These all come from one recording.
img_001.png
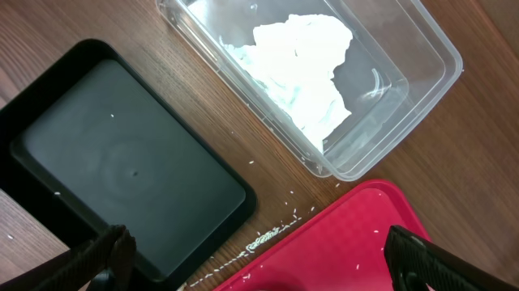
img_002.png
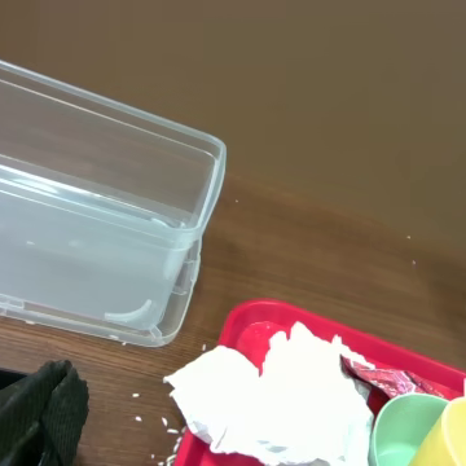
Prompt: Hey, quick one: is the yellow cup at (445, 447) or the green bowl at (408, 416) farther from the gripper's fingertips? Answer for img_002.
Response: The green bowl.

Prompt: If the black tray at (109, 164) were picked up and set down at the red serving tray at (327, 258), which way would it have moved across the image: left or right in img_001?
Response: Right.

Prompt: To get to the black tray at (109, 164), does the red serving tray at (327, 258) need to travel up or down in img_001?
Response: Up.

